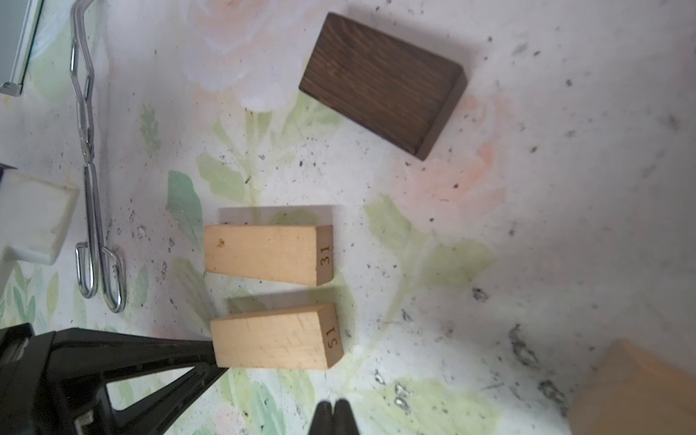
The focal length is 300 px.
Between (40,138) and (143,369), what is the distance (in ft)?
1.012

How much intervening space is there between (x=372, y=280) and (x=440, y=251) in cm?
3.1

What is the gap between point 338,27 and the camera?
124mm

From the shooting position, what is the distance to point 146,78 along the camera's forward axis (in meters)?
0.211

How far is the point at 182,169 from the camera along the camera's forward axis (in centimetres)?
19.4

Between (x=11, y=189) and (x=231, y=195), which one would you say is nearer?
(x=11, y=189)

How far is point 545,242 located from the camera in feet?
0.343

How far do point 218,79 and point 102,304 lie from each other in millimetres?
215

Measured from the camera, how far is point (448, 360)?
0.387 feet

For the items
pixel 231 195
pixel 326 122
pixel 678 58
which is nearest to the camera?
pixel 678 58

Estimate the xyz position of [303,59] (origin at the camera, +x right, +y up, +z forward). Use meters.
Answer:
(-0.021, 0.069, 0.149)

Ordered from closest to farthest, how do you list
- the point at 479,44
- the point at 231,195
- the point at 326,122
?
the point at 479,44 → the point at 326,122 → the point at 231,195

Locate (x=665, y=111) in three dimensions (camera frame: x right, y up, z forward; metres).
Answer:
(0.088, 0.027, 0.093)

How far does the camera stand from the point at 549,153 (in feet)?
0.343

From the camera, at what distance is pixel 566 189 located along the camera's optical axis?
102mm

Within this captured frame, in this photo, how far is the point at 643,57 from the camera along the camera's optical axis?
0.095 metres

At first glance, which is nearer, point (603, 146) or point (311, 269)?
point (603, 146)

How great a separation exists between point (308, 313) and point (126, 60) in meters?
0.223

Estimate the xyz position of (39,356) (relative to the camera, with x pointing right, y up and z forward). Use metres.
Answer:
(-0.131, -0.055, 0.118)

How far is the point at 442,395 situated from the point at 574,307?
56 mm

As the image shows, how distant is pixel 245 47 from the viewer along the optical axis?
6.56 inches

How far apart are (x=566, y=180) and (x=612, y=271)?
0.095ft

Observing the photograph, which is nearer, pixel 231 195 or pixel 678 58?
pixel 678 58
